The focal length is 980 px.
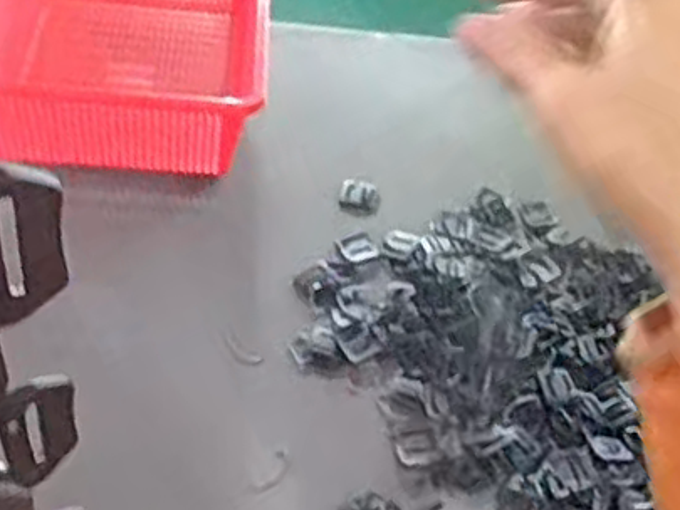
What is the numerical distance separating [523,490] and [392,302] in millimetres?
226

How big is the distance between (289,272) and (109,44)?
0.441 metres

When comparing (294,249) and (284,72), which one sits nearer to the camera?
(294,249)

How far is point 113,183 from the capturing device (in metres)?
1.110

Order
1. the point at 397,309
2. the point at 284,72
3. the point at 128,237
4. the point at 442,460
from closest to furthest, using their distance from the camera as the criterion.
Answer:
the point at 442,460 < the point at 397,309 < the point at 128,237 < the point at 284,72

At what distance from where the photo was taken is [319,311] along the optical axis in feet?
3.197

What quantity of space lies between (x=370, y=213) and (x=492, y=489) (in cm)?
34.5

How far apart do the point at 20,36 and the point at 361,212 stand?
0.492m

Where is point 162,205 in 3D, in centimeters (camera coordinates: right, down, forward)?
(-20.1, -5.7, 110.7)

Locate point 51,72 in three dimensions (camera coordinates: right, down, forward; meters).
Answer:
(-0.350, -0.222, 1.183)

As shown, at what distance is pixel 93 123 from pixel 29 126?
65 mm

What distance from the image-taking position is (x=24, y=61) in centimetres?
118.7

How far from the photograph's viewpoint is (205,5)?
4.249 feet

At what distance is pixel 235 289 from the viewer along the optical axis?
0.986 metres

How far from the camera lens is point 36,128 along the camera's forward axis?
1032mm

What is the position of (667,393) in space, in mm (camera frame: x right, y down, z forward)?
(94, 39, 281)

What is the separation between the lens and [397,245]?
104.8 cm

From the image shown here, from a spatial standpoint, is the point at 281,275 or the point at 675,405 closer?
the point at 675,405

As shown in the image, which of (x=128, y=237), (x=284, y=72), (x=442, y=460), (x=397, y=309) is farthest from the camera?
(x=284, y=72)

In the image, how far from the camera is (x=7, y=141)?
1.027 meters

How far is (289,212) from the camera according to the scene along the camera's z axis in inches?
41.26

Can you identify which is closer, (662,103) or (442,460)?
(662,103)

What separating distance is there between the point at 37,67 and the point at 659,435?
104.3 centimetres
